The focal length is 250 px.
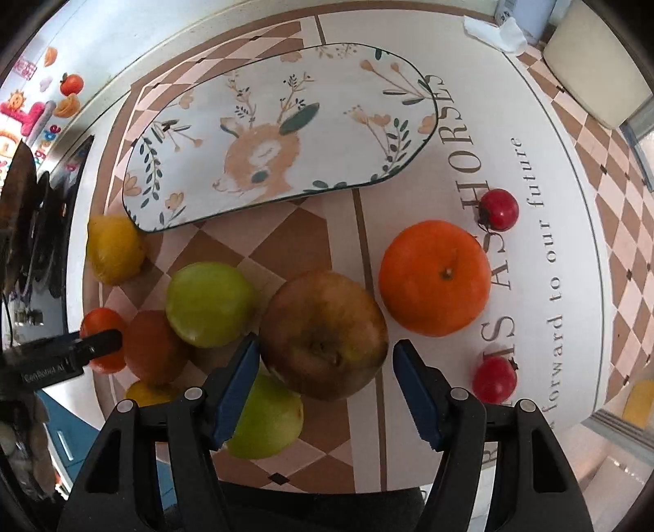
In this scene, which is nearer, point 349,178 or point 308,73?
point 349,178

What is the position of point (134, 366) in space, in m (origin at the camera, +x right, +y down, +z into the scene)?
(-0.133, 0.061, 0.131)

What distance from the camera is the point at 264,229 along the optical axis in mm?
174

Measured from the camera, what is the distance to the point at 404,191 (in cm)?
16.0

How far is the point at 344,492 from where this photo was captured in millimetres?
146

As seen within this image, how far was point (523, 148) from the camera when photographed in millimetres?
146

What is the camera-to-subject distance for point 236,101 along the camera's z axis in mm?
182

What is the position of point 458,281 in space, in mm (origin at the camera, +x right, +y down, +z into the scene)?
(62, 2, 106)

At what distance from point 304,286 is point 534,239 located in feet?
0.569

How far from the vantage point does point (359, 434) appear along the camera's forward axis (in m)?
0.150

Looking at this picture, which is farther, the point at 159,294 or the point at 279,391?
the point at 159,294

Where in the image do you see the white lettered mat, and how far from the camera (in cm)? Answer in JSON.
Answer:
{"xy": [408, 196], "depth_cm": 15.9}

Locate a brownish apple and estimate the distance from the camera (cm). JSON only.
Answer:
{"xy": [323, 333], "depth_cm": 9.8}

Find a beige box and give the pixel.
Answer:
(592, 65)

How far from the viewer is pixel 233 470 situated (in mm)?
162

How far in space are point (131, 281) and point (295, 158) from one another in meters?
0.193

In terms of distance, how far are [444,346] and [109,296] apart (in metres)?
0.318

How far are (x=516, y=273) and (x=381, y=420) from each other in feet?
0.459

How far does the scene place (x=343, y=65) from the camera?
6.35 inches

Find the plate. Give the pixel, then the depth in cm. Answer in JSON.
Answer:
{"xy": [359, 102], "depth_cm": 16.3}

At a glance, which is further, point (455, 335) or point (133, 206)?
point (133, 206)
